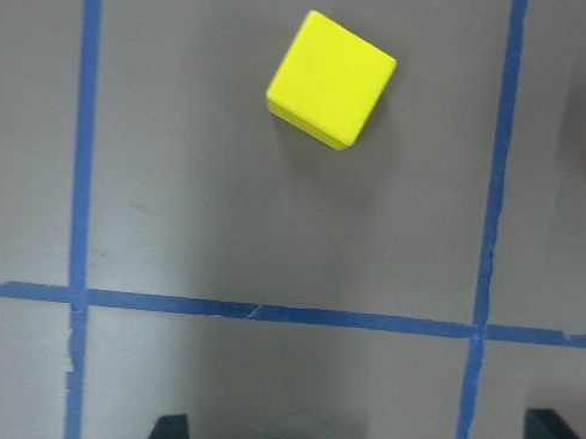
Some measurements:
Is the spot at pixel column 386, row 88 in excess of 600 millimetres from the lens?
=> No.
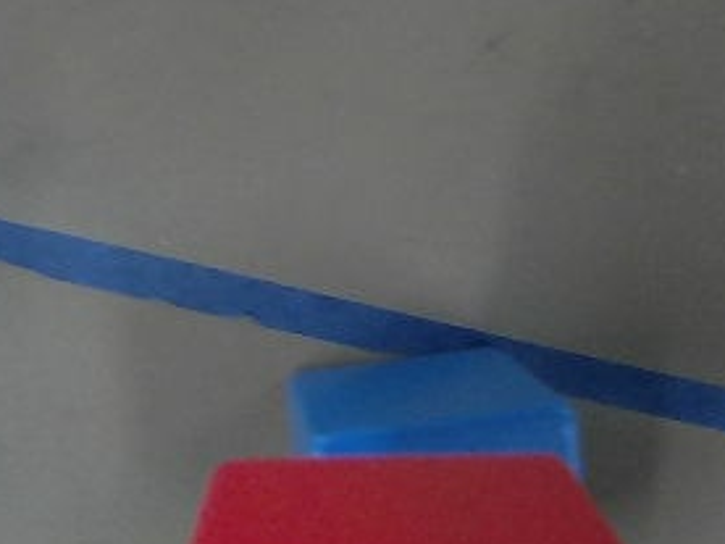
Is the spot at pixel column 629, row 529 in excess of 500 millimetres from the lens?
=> No.
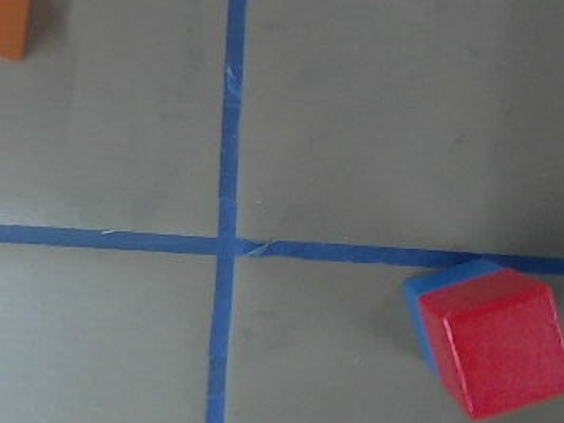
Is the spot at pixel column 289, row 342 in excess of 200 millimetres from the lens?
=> Yes.
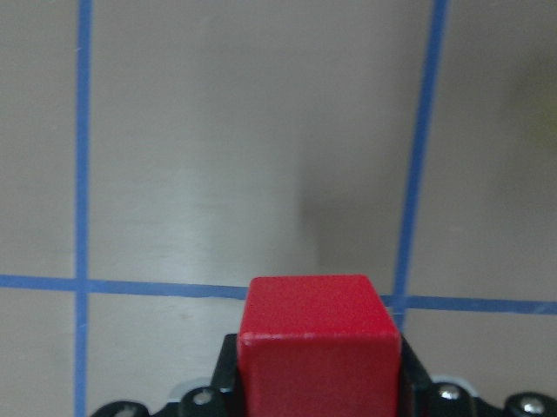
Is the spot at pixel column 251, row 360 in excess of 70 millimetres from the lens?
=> Yes.
